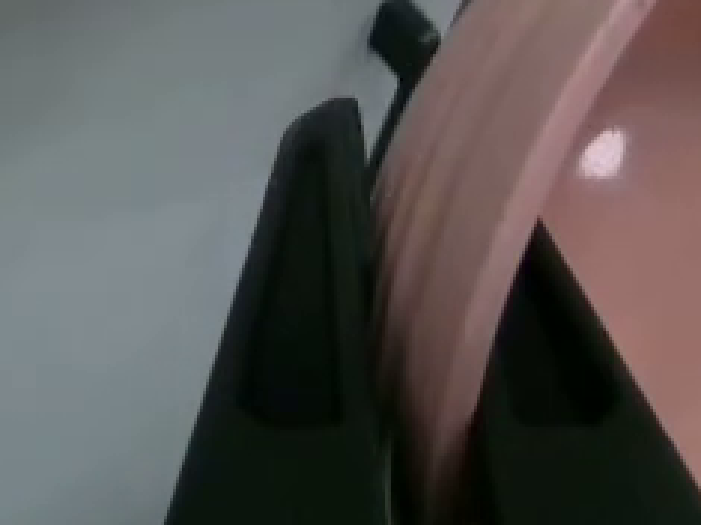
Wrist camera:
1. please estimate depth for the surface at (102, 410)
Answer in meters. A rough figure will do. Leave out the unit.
0.44
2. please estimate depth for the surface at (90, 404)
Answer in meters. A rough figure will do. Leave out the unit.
0.42
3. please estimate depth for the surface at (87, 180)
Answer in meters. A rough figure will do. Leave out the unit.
0.30
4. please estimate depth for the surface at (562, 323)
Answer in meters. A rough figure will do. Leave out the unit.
0.09
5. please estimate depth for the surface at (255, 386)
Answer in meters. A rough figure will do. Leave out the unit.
0.08
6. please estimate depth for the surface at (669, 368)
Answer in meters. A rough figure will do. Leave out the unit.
0.16
